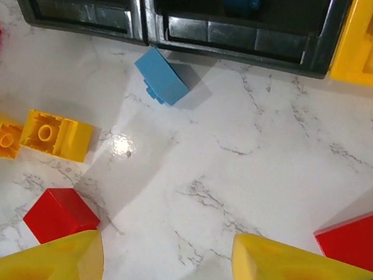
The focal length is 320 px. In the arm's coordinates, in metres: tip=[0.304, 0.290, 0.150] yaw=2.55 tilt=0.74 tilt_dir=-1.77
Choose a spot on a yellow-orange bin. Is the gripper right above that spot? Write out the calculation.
Yellow-orange bin: pixel (360, 51)
Spot straight below the gripper: (233, 223)
Gap right in the picture ≈ 0.079 m
Gap up in the picture ≈ 0.093 m
Picture right, in the arm's axes = (cos(yaw), sin(yaw)) = (cos(2.55), sin(2.55)) = (-0.830, 0.558)
Picture up, in the arm's axes = (-sin(yaw), cos(yaw)) = (-0.558, -0.830)
Move = gap right × picture right + gap up × picture up = 0.079 × (-0.830, 0.558) + 0.093 × (-0.558, -0.830) = (-0.117, -0.033) m
Goal = tip + move = (0.304, 0.290) + (-0.117, -0.033) = (0.187, 0.257) m
Distance to move = √((-0.117)² + (-0.033)²) = 0.122 m
Lined up (within 0.02 m)? 0.122 ≥ 0.02, so no
